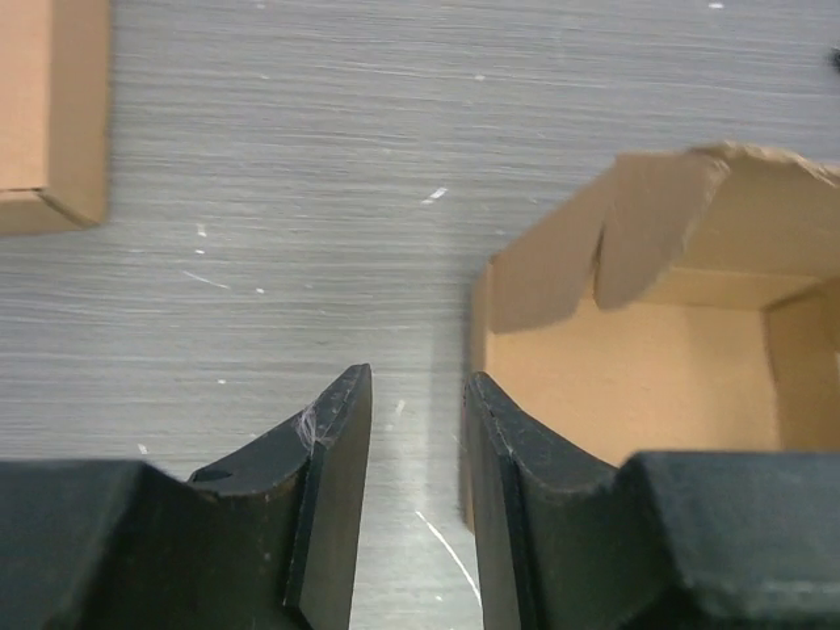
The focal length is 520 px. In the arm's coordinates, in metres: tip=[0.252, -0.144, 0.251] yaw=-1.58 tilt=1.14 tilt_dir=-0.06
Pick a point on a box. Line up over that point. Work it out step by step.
Box: pixel (54, 40)
Going straight down, the gripper lands at: (377, 421)
Error right in the picture ~ -0.239 m
Error up in the picture ~ 0.256 m
Picture right, in the arm's axes = (cos(yaw), sin(yaw)) = (cos(-1.58), sin(-1.58)) = (-0.009, -1.000)
Picture up, in the arm's axes = (-sin(yaw), cos(yaw)) = (1.000, -0.009)
Move = error right * picture right + error up * picture up = -0.239 * (-0.009, -1.000) + 0.256 * (1.000, -0.009) = (0.258, 0.237) m
Target = tip + move = (0.252, -0.144) + (0.258, 0.237) = (0.510, 0.093) m
Distance to move = sqrt(0.258**2 + 0.237**2) = 0.350 m
Lined up already (within 0.02 m)? 0.350 >= 0.02, so no
